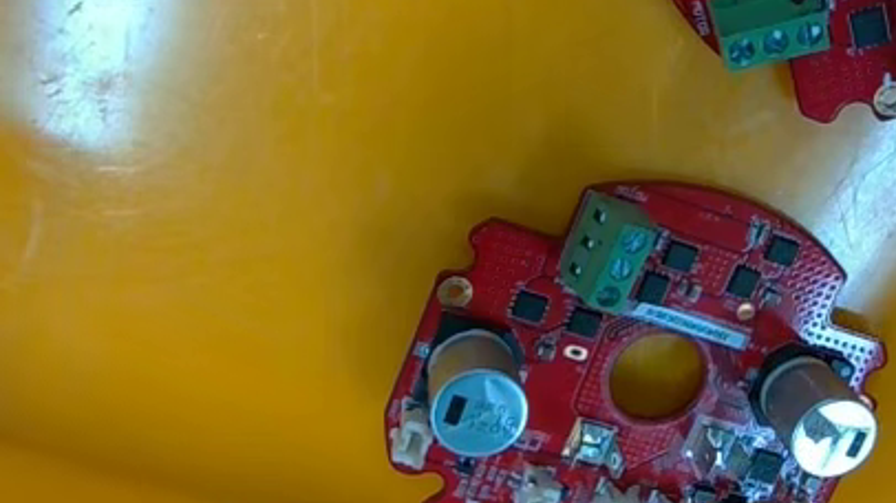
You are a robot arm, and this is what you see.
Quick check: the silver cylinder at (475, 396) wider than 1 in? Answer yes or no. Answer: no
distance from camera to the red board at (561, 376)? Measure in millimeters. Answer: 160 mm
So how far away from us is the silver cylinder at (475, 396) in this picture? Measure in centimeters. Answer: 14.0 cm
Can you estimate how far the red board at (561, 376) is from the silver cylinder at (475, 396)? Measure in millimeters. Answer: 25 mm
